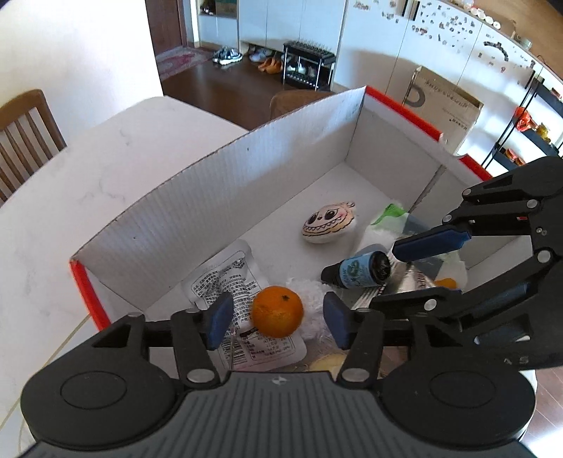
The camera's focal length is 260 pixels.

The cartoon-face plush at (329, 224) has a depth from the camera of 9 inches.
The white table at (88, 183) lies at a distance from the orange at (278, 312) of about 12 inches.
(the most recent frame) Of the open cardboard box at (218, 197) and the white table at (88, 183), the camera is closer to the open cardboard box.
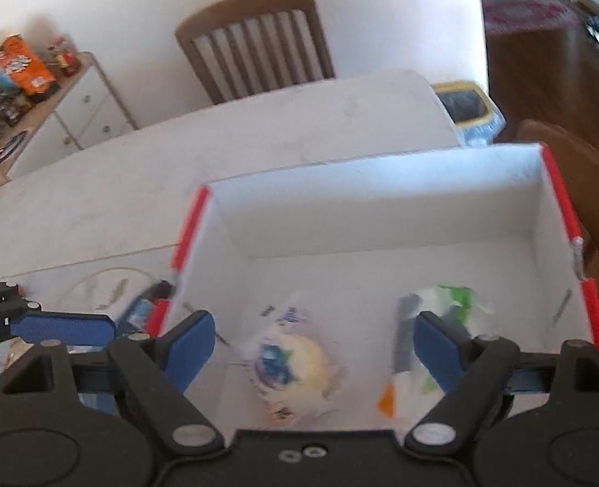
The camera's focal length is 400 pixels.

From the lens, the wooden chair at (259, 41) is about 45 inches away.
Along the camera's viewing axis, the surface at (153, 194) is 22 inches out.
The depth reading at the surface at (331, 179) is 12 inches.
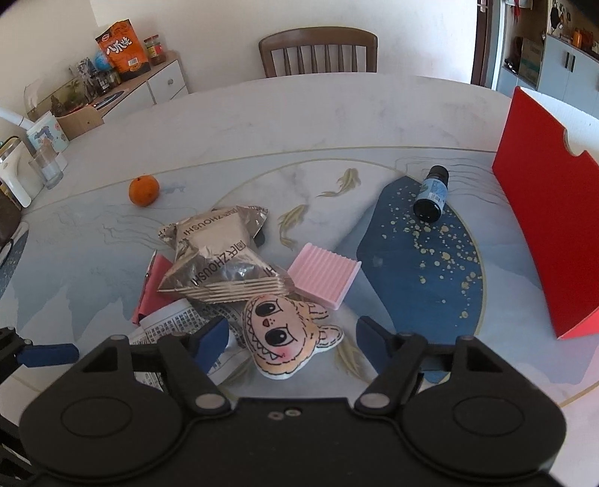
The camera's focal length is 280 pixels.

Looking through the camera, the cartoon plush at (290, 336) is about 5 inches away.
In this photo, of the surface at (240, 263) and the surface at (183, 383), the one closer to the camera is the surface at (183, 383).
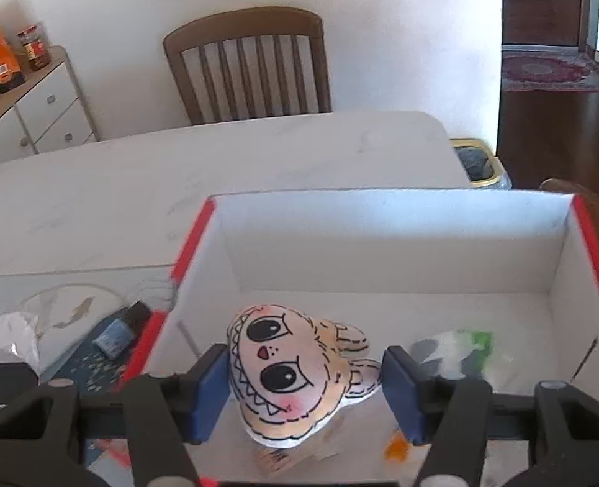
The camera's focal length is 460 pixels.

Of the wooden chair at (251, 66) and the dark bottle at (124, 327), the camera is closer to the dark bottle.
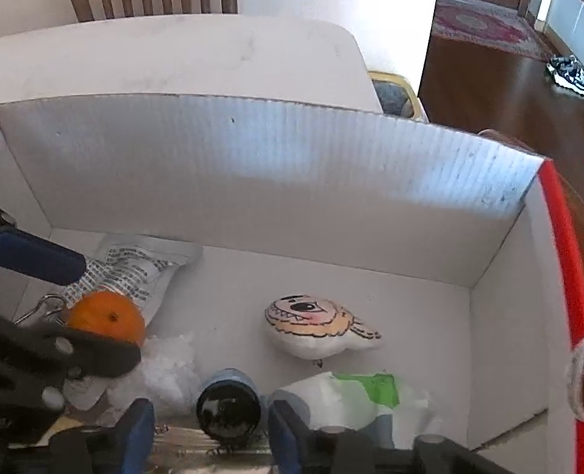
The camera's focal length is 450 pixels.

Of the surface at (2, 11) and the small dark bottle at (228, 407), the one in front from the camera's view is the small dark bottle at (228, 407).
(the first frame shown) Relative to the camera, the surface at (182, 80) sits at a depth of 73 inches.
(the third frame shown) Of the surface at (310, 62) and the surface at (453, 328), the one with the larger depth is the surface at (310, 62).
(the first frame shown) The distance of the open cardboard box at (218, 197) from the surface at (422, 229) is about 7 inches.
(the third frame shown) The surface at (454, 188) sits 9 inches from the camera.
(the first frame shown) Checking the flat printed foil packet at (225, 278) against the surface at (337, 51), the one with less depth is the flat printed foil packet at (225, 278).
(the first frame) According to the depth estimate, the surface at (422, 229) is 8 inches from the camera.
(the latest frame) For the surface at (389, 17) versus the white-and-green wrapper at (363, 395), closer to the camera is the white-and-green wrapper at (363, 395).
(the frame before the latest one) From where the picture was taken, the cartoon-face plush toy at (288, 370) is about 5 inches away.
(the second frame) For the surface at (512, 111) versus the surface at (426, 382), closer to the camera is the surface at (426, 382).
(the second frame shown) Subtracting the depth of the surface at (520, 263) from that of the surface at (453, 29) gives 31 inches.
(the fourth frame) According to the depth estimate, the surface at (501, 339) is 13 inches from the camera.
